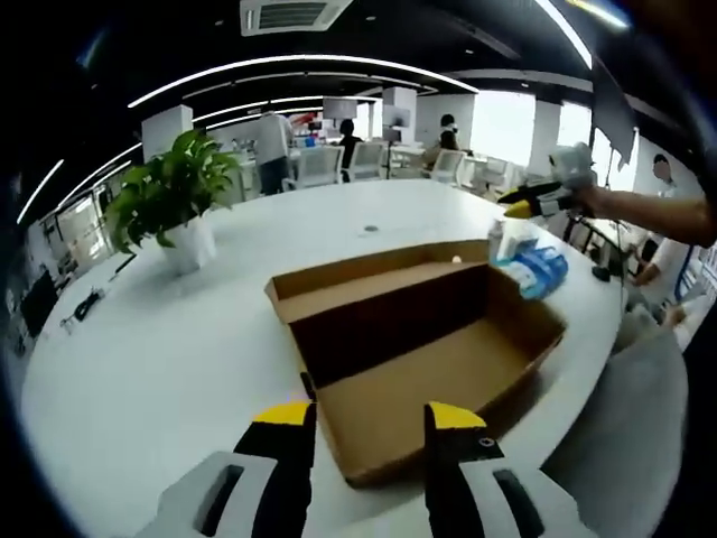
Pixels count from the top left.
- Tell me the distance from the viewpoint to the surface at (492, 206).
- 89 cm
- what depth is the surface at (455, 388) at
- 26 cm
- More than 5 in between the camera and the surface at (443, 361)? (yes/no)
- yes
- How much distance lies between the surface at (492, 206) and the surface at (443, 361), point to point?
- 88 cm
